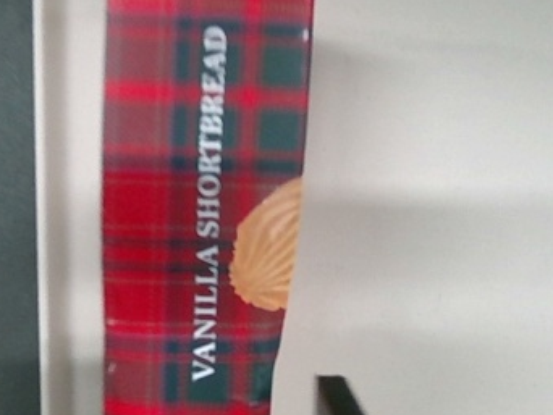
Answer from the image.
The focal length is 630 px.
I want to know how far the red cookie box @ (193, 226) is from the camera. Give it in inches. 4.7 inches
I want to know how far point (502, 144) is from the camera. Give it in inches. 9.8 inches
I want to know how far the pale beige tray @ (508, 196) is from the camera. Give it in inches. 10.0 inches
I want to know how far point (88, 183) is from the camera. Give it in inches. 8.4 inches
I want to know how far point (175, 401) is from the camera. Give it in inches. 4.9 inches
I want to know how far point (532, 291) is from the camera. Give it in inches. 10.3 inches
